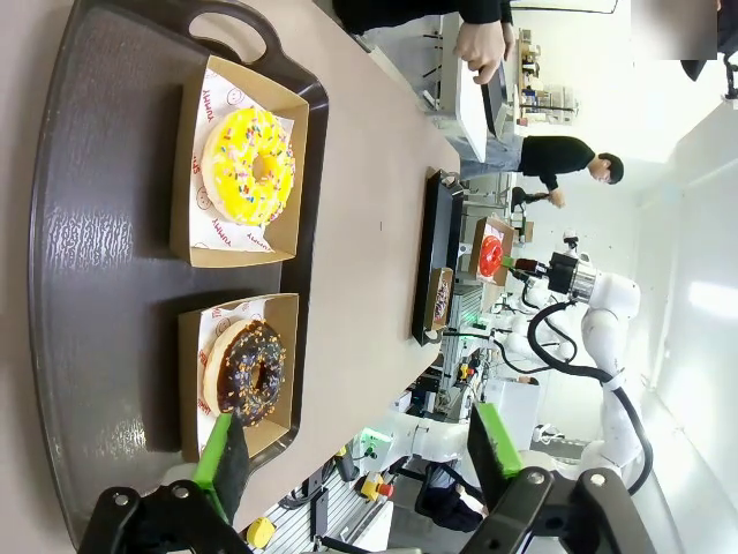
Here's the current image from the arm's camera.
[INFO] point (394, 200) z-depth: 69.8 cm
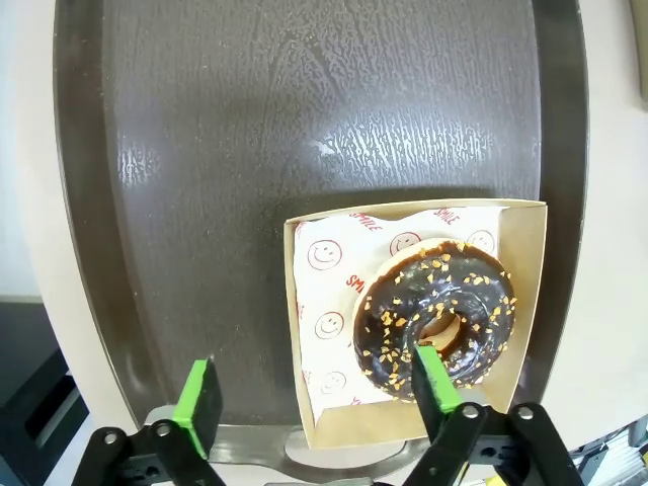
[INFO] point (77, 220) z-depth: 16.8 cm
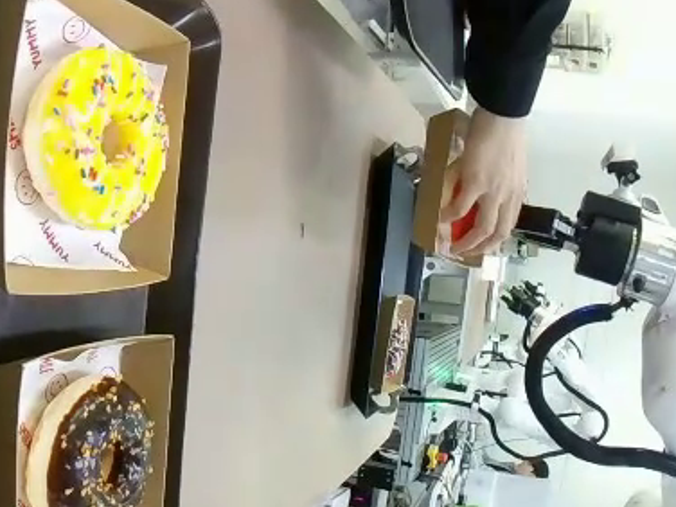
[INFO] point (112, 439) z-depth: 32.7 cm
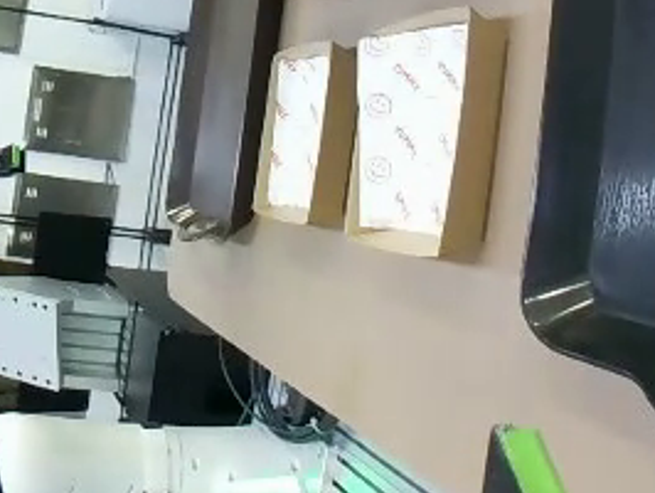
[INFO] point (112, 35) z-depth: 433.1 cm
